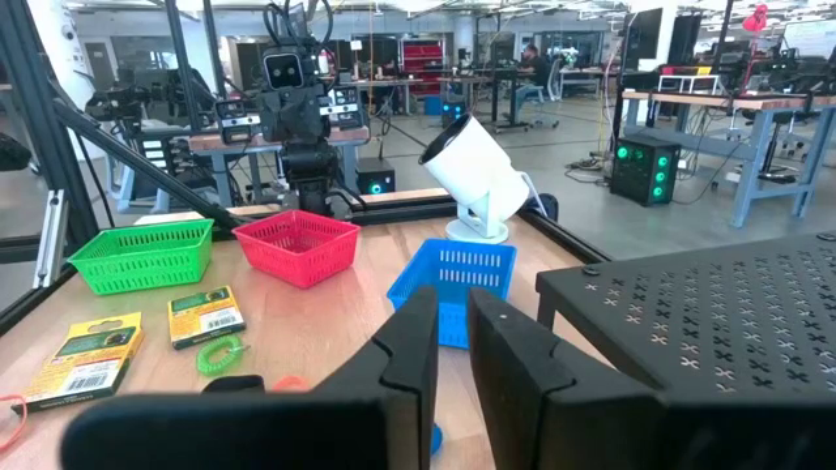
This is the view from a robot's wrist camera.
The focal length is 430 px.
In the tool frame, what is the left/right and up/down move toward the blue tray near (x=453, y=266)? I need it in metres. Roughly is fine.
0.04 m to the right, 0.17 m down
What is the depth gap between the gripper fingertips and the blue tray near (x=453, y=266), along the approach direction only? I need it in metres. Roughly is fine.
0.38 m
